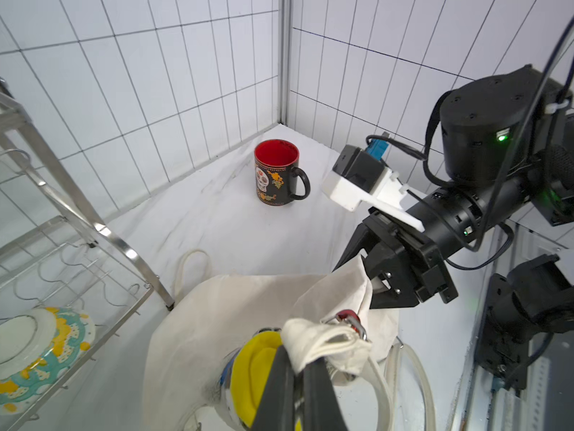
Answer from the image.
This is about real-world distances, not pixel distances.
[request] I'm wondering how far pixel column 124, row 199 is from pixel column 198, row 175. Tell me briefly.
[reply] roughly 0.172 metres
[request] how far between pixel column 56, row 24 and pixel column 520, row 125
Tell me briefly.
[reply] Around 0.563 metres.
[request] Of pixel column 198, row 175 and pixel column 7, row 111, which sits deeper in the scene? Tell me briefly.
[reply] Pixel column 198, row 175, I'd say.
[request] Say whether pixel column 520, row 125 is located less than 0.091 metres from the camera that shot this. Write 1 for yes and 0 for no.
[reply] 0
